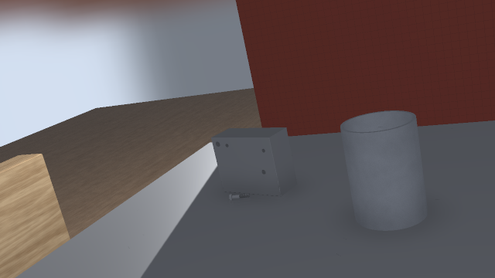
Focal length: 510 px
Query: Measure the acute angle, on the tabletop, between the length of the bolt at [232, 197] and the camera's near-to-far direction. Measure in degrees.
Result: 76
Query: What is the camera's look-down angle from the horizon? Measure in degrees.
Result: 15
